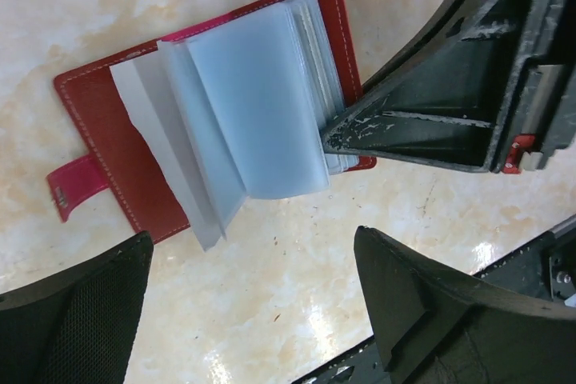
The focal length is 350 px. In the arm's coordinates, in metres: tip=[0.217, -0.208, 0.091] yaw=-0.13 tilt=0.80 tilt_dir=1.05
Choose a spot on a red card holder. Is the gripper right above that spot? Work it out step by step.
Red card holder: pixel (119, 167)
Going straight down, the gripper lands at: (229, 216)
Offset right in the picture ~ -0.055 m
Offset up in the picture ~ 0.026 m
Picture right, in the arm's axes = (cos(yaw), sin(yaw)) = (cos(-0.13), sin(-0.13)) = (0.992, -0.130)
Picture up, in the arm's axes = (-sin(yaw), cos(yaw)) = (0.130, 0.992)
Move = offset right * picture right + offset up * picture up = -0.055 * (0.992, -0.130) + 0.026 * (0.130, 0.992) = (-0.051, 0.033) m
Target = tip + move = (0.217, -0.208) + (-0.051, 0.033) = (0.166, -0.175) m
Distance to move = sqrt((-0.051)**2 + 0.033**2) = 0.061 m
Lined up (within 0.02 m)? 0.061 >= 0.02, so no
